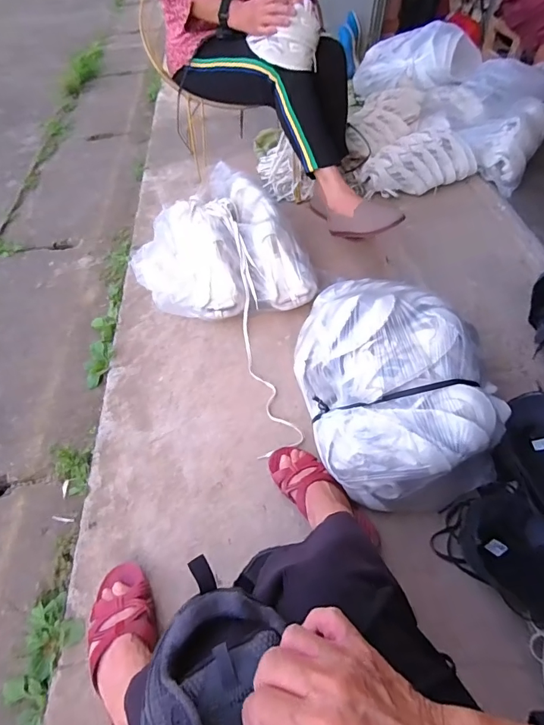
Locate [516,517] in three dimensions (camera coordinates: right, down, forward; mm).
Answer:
(377, 237, 676)

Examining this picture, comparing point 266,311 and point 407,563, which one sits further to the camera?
point 266,311

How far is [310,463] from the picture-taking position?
780mm

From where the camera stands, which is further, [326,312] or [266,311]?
[266,311]

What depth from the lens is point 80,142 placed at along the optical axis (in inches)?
67.53

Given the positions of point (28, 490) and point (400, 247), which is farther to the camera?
point (400, 247)

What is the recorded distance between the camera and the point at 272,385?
0.93 m

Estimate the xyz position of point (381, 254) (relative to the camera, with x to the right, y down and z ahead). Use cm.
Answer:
(30.8, -30.6, 119.3)

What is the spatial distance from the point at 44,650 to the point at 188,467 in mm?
343

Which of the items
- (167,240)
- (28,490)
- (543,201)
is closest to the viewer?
(28,490)

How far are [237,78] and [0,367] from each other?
943mm

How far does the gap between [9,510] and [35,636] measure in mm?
250

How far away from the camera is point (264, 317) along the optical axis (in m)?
1.08

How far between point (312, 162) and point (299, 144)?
0.172 ft

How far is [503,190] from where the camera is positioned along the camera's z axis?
1278 millimetres

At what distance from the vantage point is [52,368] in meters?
1.00

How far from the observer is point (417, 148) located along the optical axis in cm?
124.2

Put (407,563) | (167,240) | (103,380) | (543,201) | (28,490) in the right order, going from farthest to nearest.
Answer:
(543,201) > (167,240) > (103,380) > (28,490) > (407,563)

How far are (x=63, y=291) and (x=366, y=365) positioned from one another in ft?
3.01

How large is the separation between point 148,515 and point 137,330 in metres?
0.45

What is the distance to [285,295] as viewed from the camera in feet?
3.29

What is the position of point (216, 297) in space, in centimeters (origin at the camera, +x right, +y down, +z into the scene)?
(-12.9, -15.1, 97.8)

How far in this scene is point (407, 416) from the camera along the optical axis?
64.4 cm
